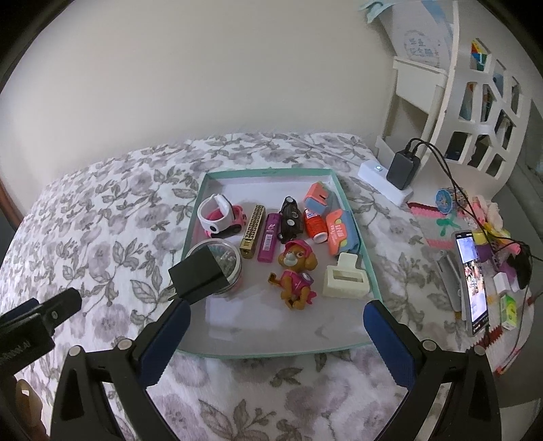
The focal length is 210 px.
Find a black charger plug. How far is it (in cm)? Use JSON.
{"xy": [200, 275], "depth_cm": 19.0}
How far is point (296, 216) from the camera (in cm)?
28.1
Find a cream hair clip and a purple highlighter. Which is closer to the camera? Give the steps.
Cream hair clip: pixel (344, 278), depth ≈ 23.8 cm
Purple highlighter: pixel (268, 241), depth ≈ 27.7 cm
Comparison: 23.8 < 27.7
Closer to the camera: cream hair clip
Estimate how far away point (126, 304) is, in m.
0.226
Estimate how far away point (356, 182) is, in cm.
38.5
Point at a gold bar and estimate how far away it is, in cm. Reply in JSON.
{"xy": [253, 231], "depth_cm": 27.7}
